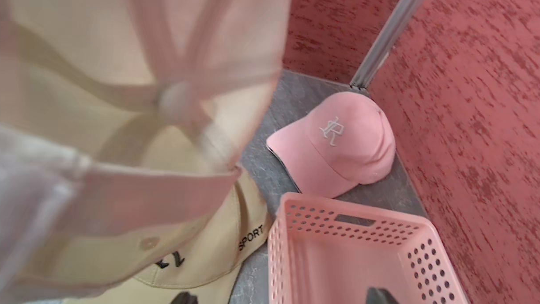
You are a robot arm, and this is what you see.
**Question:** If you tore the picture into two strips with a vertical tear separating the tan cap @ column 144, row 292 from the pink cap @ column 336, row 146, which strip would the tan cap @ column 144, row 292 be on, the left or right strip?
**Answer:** left

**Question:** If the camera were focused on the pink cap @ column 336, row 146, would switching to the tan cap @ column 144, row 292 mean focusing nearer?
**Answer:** yes

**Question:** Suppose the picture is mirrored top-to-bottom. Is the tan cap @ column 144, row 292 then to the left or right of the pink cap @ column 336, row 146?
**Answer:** left

